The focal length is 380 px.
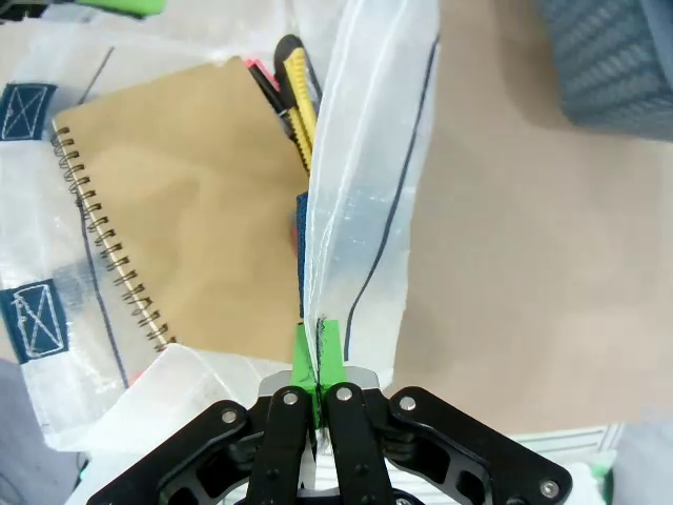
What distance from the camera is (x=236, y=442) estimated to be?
0.301 ft

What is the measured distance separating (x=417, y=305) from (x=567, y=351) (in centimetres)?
19.2

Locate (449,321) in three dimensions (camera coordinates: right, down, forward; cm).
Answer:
(11.2, 6.1, 36.4)

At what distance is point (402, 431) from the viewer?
0.095 meters

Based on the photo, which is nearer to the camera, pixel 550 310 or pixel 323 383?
pixel 323 383

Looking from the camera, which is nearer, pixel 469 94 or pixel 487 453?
pixel 487 453

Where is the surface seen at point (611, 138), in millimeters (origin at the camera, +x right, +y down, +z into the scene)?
(295, -131, 320)

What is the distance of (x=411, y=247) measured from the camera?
0.350m

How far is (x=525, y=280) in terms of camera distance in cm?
35.3

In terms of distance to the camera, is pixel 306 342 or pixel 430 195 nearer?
pixel 306 342

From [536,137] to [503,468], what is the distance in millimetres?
343

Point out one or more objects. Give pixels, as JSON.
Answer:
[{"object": "tan spiral notebook", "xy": [178, 241]}]

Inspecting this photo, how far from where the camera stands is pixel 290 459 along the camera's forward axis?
80 millimetres

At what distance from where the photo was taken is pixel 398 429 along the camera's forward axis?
0.096 metres

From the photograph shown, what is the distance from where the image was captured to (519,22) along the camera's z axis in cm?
30.3

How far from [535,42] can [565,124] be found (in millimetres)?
90

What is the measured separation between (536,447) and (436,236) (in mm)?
478

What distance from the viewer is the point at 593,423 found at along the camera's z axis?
39.1cm
